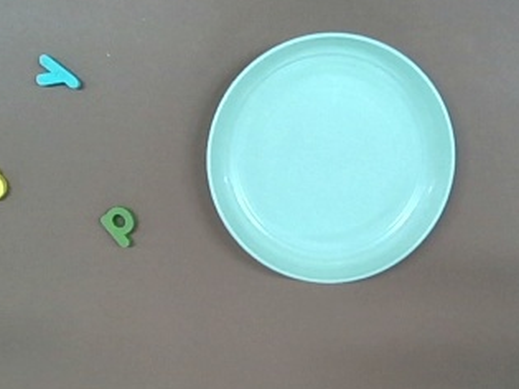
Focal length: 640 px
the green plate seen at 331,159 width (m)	0.199
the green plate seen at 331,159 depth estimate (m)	0.528
